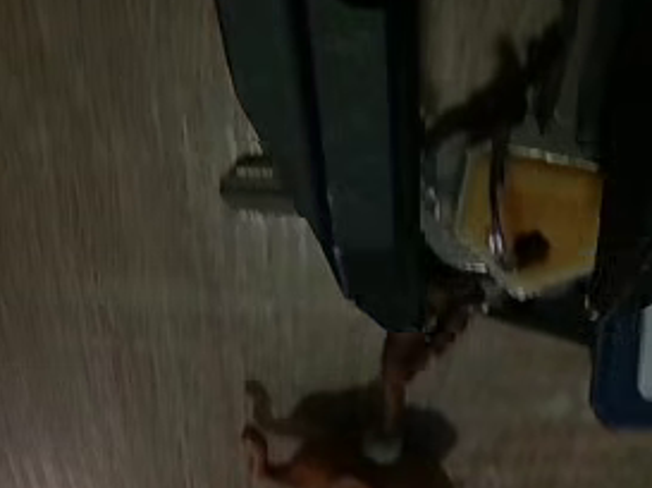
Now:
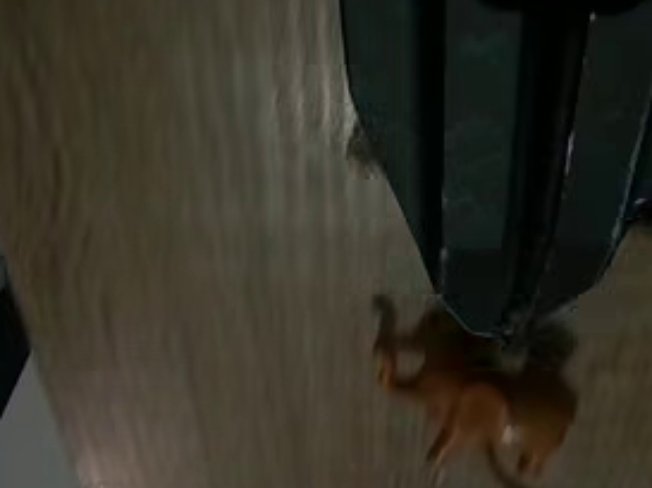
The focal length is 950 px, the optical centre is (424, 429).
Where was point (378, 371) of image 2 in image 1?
[250, 458]
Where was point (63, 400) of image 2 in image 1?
out of view
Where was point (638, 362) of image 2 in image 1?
[522, 455]
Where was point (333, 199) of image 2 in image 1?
[200, 281]
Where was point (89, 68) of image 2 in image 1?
out of view
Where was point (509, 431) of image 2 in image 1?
out of view
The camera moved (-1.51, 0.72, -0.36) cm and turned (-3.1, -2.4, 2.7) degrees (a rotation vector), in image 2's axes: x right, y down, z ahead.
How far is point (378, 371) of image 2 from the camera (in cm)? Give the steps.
In image 1: (250, 458)
Lens distortion: small
Without the rotation = (250, 458) rotated by (3.1, 2.4, -2.7) degrees = (291, 414)
Disparity in x = 291 - 378 = -87 px
Pixels from centre = 291 - 424 = -133 px
Depth = (focal length × move right - pixels from centre × move ahead) / disparity = (950 × (-1.51) - (-133) × (-0.36)) / (-87) = (-1434.5 - 47.88) / (-87) = -1482.38 / (-87) = 17.0 cm
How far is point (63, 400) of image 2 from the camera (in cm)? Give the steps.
In image 1: out of view, so can't triangulate
Depth by eye ≈ 18.3 cm
